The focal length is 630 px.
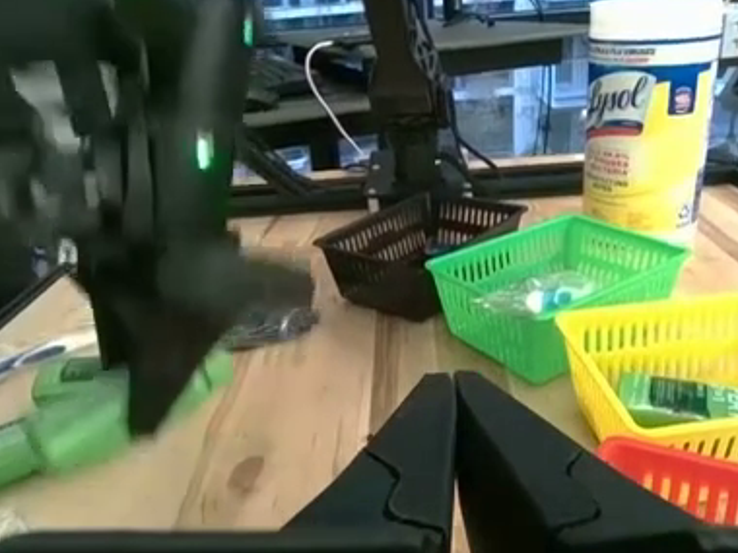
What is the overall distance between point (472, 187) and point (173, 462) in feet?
1.701

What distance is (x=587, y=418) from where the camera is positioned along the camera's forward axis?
0.355 meters

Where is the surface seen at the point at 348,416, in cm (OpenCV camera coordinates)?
(-1.2, 8.6, 38.9)

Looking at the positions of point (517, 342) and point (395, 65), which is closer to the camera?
point (517, 342)

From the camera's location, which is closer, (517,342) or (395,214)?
(517,342)

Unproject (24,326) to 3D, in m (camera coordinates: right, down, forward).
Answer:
(-0.290, 0.043, 0.542)

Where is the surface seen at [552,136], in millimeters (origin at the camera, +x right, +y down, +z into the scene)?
(971, -737, 3281)

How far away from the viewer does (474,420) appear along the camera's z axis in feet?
0.274

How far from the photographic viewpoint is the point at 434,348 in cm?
45.1

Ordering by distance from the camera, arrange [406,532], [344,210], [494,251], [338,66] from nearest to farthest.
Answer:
[406,532], [494,251], [344,210], [338,66]

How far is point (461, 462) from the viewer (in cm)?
8.7

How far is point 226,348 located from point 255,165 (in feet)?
1.120

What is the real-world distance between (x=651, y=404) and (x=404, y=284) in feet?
0.666

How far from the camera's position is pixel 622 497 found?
61mm

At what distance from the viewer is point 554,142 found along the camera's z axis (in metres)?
3.285

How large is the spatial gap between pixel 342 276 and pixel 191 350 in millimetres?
289

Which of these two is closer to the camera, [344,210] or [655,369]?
[655,369]

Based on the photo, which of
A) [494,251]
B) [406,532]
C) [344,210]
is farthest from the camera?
[344,210]

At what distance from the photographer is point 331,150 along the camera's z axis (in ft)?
3.651

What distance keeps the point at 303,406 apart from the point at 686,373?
238mm

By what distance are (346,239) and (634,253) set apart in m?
0.232

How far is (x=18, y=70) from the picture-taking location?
0.205 metres

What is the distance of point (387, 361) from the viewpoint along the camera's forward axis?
17.35 inches
